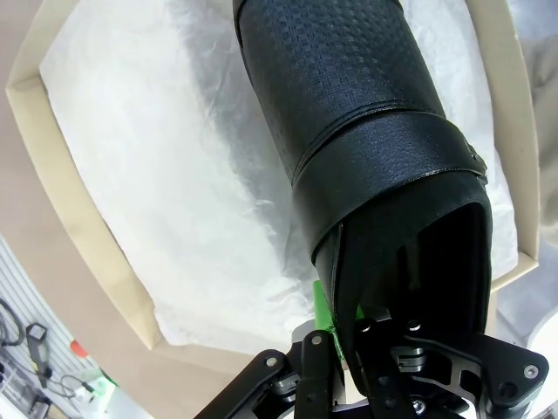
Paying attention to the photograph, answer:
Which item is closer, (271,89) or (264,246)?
(271,89)

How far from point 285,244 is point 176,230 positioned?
0.093m

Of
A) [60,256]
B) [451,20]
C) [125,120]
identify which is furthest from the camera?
[60,256]

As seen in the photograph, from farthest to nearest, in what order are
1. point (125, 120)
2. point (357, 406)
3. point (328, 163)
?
point (125, 120) > point (328, 163) > point (357, 406)

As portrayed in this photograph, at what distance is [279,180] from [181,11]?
11.0 cm

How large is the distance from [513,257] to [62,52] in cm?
43.3

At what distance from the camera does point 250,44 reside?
0.117 metres

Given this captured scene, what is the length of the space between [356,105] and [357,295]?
0.199 ft

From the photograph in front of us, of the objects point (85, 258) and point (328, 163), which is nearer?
point (328, 163)

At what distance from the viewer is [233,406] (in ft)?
0.271

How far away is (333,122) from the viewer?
99mm

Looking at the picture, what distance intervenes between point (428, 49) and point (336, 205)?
15.5 centimetres

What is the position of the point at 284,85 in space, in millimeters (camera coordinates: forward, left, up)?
(110, -2, 47)

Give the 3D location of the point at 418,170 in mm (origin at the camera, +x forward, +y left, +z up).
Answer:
(86, -40, 13)

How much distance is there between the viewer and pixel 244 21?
116mm

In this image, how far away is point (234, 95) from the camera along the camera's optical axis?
6.29 inches

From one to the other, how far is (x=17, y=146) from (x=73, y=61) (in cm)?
16.4

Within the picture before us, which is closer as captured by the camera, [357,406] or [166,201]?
[357,406]

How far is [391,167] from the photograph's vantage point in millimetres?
88

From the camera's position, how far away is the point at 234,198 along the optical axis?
185 millimetres

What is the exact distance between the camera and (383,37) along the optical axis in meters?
0.100

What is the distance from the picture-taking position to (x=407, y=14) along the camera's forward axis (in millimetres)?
168

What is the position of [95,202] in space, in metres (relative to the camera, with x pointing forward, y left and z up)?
(0.288, 0.190, 0.012)
